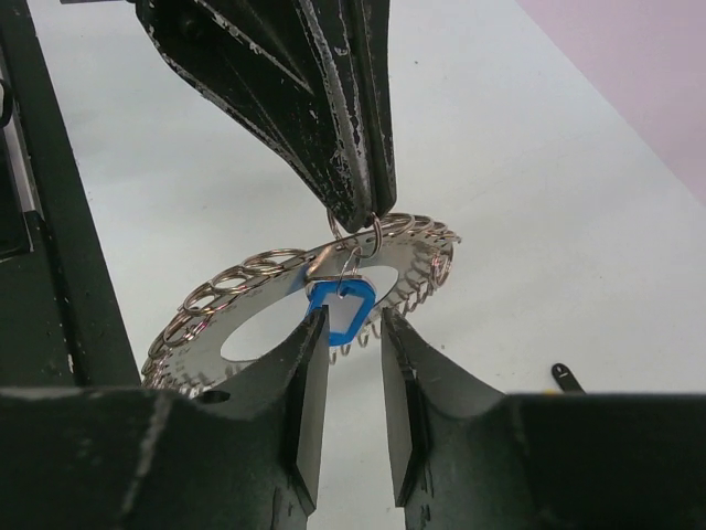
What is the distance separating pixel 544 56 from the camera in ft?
2.157

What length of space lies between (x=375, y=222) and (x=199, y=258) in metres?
0.306

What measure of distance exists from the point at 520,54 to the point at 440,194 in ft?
1.075

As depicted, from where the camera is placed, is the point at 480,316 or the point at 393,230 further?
the point at 480,316

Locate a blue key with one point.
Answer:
[337,308]

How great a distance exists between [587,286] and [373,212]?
426mm

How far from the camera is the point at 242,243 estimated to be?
1.344 ft

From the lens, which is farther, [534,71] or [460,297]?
[534,71]

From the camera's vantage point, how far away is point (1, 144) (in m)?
0.399

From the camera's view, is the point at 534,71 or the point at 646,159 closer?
the point at 646,159

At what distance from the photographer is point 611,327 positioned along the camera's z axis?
44.9 cm

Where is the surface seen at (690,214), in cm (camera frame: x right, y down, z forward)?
(43.3, -6.9, 55.6)

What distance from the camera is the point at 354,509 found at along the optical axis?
1.067 ft

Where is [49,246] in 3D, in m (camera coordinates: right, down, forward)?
(-0.271, -0.018, 0.374)

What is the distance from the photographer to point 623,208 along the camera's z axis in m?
0.537

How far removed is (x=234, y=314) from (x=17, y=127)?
43.3 centimetres

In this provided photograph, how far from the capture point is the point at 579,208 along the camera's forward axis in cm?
52.1

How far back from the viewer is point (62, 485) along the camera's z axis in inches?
1.19
